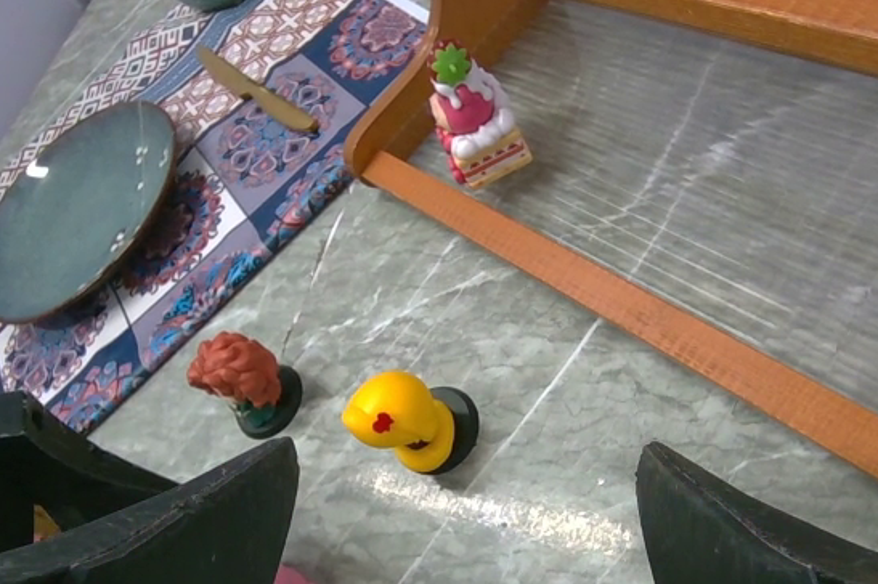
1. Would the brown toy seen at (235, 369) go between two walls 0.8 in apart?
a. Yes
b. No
b
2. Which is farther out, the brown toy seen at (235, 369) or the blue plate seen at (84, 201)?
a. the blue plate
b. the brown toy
a
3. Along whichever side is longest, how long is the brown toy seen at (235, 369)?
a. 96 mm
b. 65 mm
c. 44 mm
b
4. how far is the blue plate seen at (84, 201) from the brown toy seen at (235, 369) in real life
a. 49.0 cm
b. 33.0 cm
b
